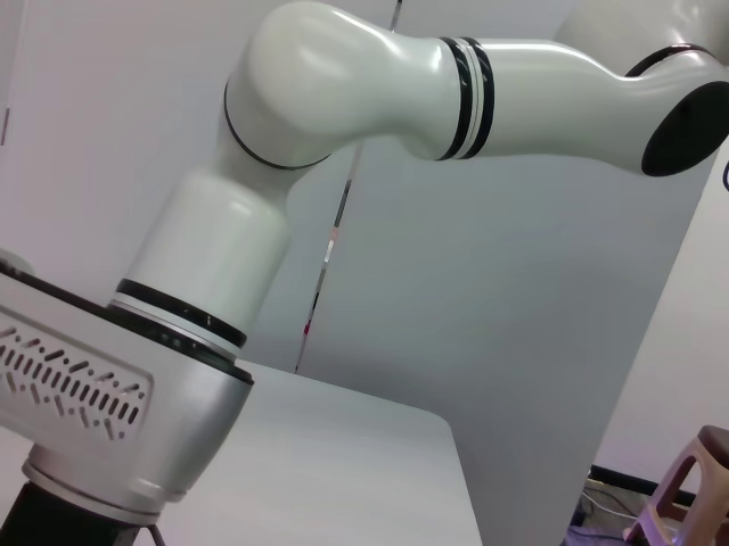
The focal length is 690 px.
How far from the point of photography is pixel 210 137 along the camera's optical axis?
0.799 m

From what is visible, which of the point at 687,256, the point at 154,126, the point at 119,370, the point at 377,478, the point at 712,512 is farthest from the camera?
the point at 687,256

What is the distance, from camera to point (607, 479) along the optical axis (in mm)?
2514

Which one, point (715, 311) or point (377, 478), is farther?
point (715, 311)

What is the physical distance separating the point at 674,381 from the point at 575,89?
7.454 feet

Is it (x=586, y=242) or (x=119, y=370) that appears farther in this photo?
(x=586, y=242)

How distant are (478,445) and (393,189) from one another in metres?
0.344

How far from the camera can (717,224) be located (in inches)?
87.90

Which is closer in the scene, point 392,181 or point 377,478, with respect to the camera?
point 377,478

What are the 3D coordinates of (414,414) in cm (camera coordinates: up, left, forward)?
(-15.8, -6.6, 79.8)

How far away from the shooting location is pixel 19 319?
295mm

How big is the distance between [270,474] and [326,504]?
5.4 centimetres

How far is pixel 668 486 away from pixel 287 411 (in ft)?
5.668

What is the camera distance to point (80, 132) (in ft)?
2.603

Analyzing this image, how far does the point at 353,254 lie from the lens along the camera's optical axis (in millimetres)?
837

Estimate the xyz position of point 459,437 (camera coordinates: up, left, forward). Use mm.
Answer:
(-204, -130, 882)

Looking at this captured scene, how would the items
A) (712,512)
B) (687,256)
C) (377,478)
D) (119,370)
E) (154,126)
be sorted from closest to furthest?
(119,370) < (377,478) < (154,126) < (712,512) < (687,256)

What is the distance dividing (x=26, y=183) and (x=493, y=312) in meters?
0.566

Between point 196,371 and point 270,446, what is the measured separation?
358 millimetres

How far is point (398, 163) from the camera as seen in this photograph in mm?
809

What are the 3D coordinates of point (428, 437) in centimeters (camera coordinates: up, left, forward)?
(-17.3, -7.8, 74.8)

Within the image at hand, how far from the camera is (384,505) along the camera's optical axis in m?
0.595

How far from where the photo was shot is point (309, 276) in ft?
2.786
